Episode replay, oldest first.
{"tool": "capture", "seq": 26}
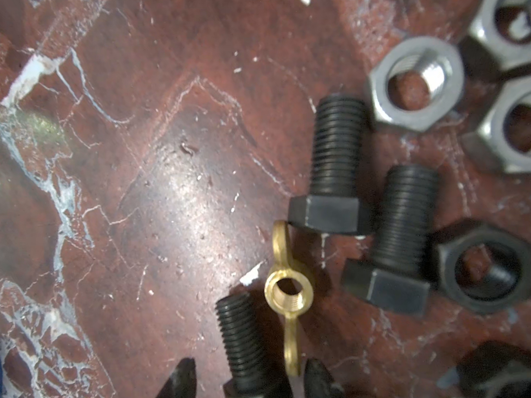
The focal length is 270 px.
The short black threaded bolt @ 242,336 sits 0.01 metres from the gripper's fingertips.
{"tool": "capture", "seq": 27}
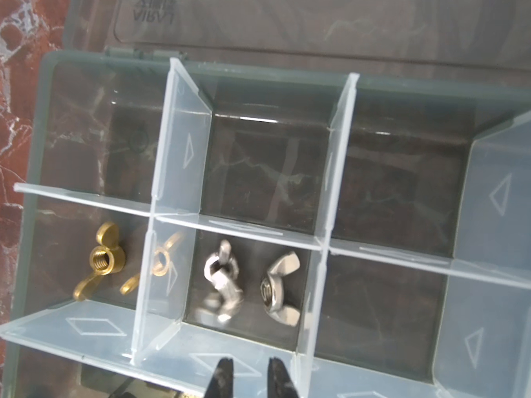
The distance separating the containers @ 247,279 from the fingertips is 0.07 metres.
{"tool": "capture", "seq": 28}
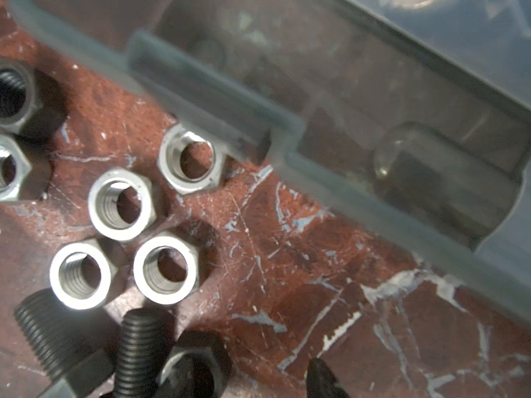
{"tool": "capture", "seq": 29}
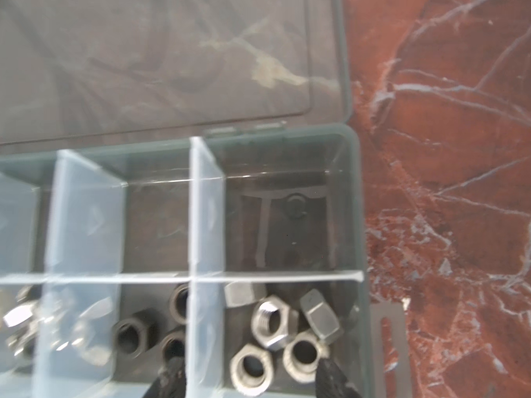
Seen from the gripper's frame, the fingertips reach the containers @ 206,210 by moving 0.02 metres left, 0.03 metres up and 0.06 metres forward.
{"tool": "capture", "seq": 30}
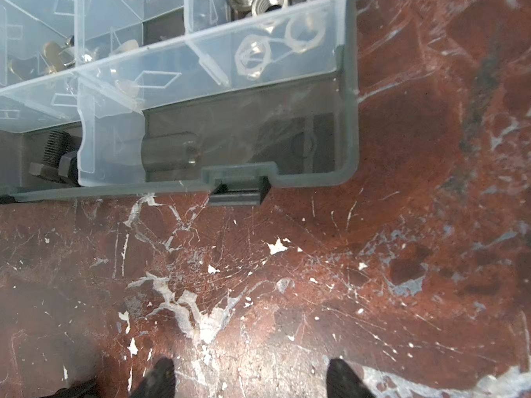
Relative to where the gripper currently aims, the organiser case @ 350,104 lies 0.05 metres right and 0.08 metres up.
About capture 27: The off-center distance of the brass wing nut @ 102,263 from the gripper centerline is 0.09 metres left.
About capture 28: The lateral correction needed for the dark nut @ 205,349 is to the left.
